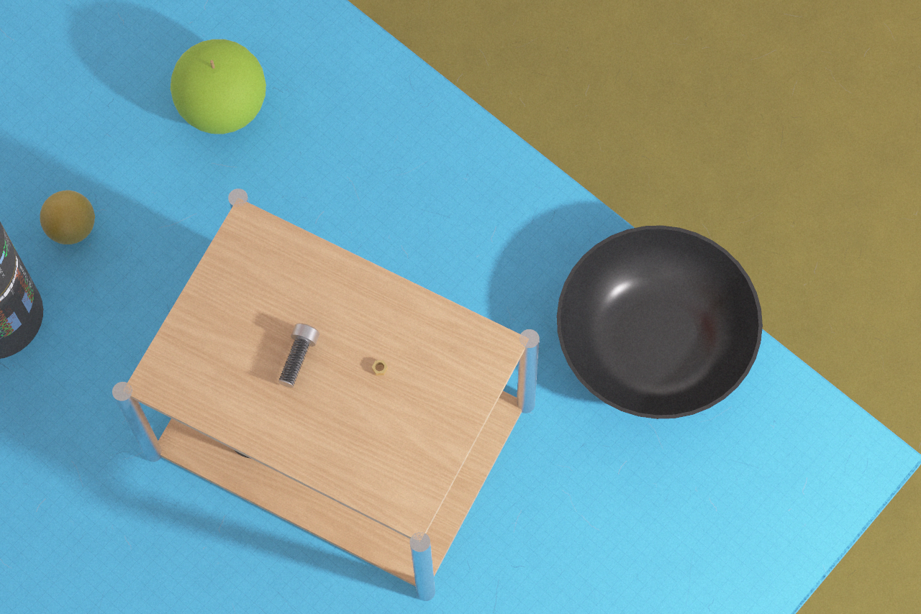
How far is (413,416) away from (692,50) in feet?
3.681

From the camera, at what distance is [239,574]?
167.4 cm

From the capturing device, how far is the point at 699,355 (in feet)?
5.658

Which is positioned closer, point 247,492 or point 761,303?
point 247,492

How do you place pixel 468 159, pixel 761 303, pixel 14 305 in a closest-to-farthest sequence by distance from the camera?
pixel 14 305 → pixel 468 159 → pixel 761 303

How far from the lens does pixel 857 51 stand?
100.94 inches

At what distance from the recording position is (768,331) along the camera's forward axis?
8.035 ft

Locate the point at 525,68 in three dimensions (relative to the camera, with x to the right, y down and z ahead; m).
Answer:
(0.075, -0.275, 2.561)

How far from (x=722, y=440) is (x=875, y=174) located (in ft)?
2.906

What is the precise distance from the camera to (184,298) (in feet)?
5.196

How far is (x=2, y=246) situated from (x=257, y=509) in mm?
279

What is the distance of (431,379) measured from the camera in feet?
5.121

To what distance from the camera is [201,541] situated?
168.4cm

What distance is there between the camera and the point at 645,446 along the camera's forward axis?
170.5 centimetres

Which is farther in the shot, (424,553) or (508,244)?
(508,244)

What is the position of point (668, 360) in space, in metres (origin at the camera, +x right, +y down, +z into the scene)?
(0.161, 0.042, 1.724)

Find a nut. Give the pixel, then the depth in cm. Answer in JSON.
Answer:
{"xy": [378, 363], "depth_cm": 156.2}

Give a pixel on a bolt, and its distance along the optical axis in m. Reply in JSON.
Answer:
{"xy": [298, 352], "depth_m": 1.554}

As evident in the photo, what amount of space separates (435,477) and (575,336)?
224 mm
